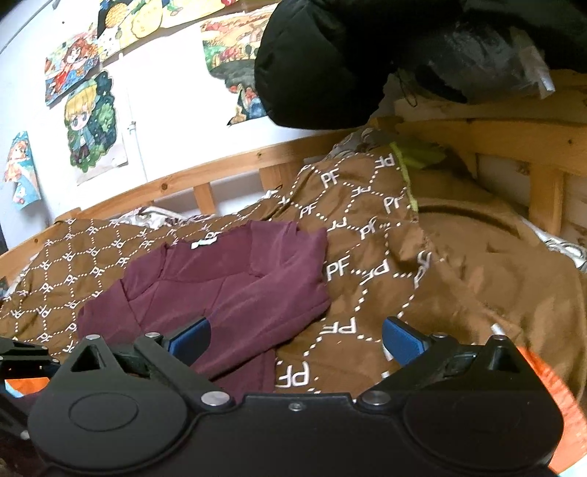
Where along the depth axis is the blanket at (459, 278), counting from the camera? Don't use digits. one hundred fifty-six millimetres
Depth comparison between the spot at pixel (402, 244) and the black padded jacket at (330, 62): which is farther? the black padded jacket at (330, 62)
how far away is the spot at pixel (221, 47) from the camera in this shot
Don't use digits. six hundred eleven millimetres
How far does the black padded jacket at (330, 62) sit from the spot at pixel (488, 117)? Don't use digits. two hundred fifty-three millimetres
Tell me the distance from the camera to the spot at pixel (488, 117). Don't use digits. two hundred eighty-eight millimetres
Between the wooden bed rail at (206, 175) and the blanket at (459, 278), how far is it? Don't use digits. six hundred eighty-nine millimetres
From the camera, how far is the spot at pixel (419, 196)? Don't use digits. three hundred fifty-seven millimetres
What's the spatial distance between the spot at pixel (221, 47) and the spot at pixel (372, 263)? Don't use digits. seven hundred fifty-three millimetres
